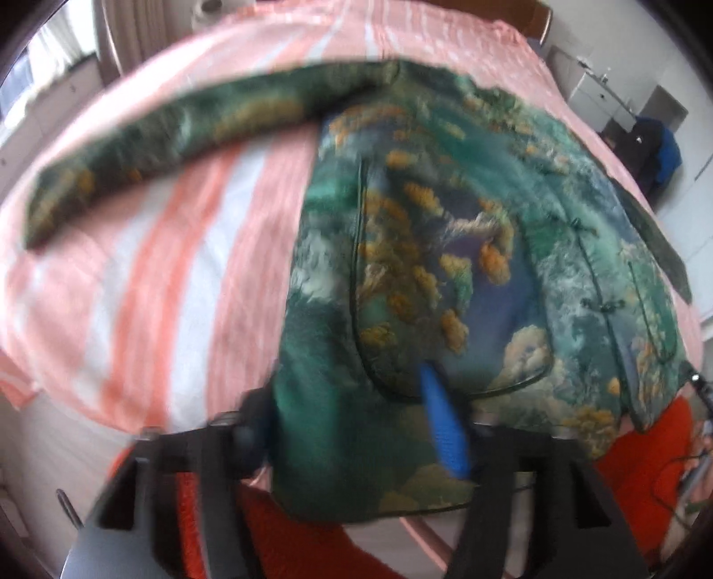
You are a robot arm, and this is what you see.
Q1. Tell me the distance between the bed at (147, 267) and the jacket at (446, 267).
A: 11.2 cm
B: 19.7 cm
A1. B: 19.7 cm

Q2. Please report the distance between the lens and the jacket at (446, 267).
A: 15.3 cm
B: 23.0 cm
A2. A: 15.3 cm

Q3. Length of the straight line joining the surface at (563, 217) and the surface at (403, 156)?
A: 12.9 cm
B: 18.4 cm
A3. B: 18.4 cm

Q4. Give me the depth of the surface at (403, 156).
A: 33.6 cm
B: 17.9 cm
C: 9.6 cm
D: 62.8 cm
A4. B: 17.9 cm

Q5. How do the surface at (236, 288) and the surface at (325, 91) compare, which is closer to the camera?
A: the surface at (236, 288)
B: the surface at (325, 91)
A5. A: the surface at (236, 288)

Q6. How long would a straight line from the surface at (236, 288) to the surface at (325, 91) be?
A: 5.4 cm
B: 10.5 cm
C: 20.3 cm
D: 2.8 cm
A6. C: 20.3 cm

Q7. Please tell me the depth of the surface at (379, 439) as seen from the camera.
A: 11.2 cm
B: 20.1 cm
A7. A: 11.2 cm

